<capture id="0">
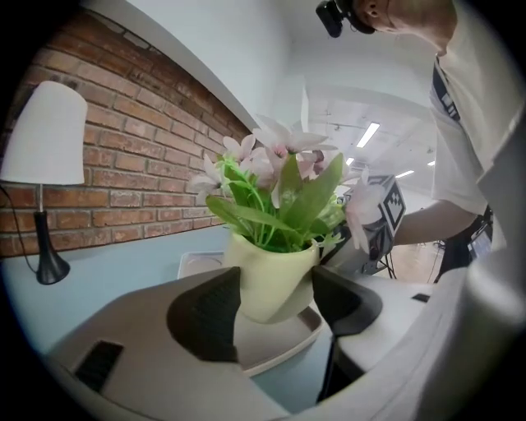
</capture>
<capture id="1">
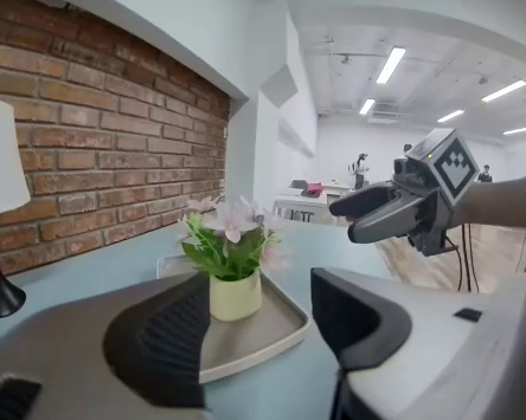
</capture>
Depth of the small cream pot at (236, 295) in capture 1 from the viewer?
0.260 meters
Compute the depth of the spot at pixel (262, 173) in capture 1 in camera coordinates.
1.040 meters
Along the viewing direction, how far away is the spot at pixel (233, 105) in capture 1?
0.889 meters
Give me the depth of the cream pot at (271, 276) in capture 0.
0.081 meters
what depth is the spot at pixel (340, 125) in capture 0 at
2.278 meters
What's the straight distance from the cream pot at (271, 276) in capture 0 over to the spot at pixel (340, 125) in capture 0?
3.345 meters
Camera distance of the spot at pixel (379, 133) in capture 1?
4.057 meters
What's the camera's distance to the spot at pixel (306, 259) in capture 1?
0.505 meters
